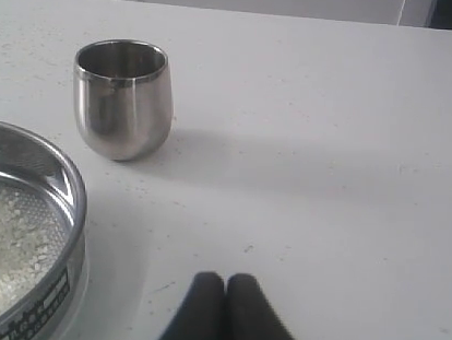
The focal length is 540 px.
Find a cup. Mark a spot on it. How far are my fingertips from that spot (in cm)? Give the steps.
Where the fingertips would meet: at (227, 324), depth ≈ 12.0 cm
Cup: at (123, 96), depth ≈ 36.6 cm
Ahead = object depth - fingertip depth = 36.6 - 12.0 = 24.6 cm
Right of the fingertips ≈ -6.7 cm
Down from the fingertips ≈ -8.6 cm
Total distance = √(ahead² + right² + down²) = √(24.6² + (-6.7)² + (-8.6)²) = 26.9 cm
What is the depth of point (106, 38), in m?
0.589
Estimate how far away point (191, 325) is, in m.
0.089
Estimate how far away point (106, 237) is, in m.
0.344
